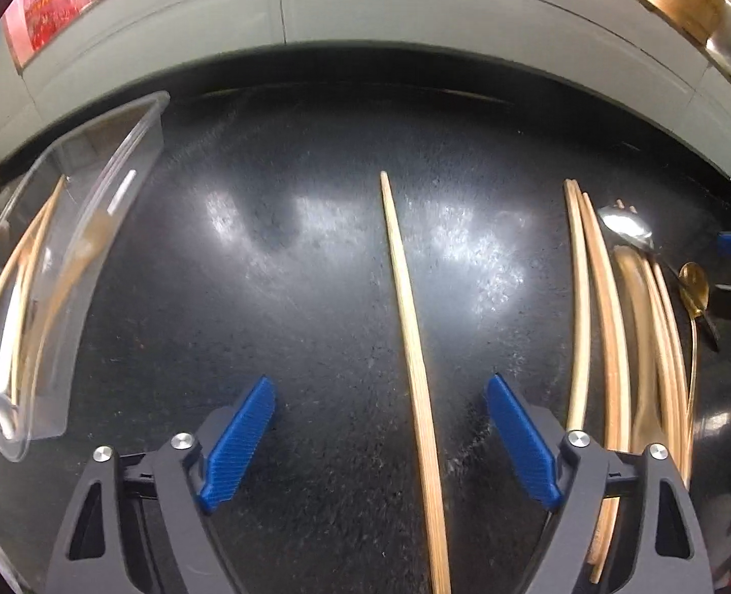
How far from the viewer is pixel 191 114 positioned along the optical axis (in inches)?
8.83

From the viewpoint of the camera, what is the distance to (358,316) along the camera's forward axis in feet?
0.45

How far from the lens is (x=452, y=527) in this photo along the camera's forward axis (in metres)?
0.10

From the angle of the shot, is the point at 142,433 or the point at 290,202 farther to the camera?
the point at 290,202

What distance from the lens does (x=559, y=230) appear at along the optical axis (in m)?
0.16

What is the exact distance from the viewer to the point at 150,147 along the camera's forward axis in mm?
175

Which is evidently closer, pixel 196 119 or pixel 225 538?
pixel 225 538

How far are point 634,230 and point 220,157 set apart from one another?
30.2 centimetres

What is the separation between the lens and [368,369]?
0.413ft

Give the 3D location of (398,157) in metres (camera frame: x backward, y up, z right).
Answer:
(-0.184, 0.088, 0.021)

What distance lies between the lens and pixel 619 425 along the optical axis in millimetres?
104

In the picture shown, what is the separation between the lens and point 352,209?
16.3 cm

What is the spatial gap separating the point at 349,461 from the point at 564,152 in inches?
10.43

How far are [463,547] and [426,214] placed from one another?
162 mm

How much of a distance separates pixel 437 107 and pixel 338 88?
0.09 m

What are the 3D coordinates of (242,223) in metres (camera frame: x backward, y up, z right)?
(-0.160, 0.040, -0.068)

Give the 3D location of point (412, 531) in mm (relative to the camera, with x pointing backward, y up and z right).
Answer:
(-95, -92, 18)

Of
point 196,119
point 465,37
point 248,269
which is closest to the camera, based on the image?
point 248,269

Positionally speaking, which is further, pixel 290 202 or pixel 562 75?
pixel 562 75

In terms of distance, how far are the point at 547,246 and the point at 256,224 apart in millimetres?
164

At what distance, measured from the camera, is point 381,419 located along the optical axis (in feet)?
0.38

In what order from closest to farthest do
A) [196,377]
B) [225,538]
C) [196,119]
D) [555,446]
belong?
[555,446], [225,538], [196,377], [196,119]

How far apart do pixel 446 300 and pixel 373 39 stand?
0.794 feet
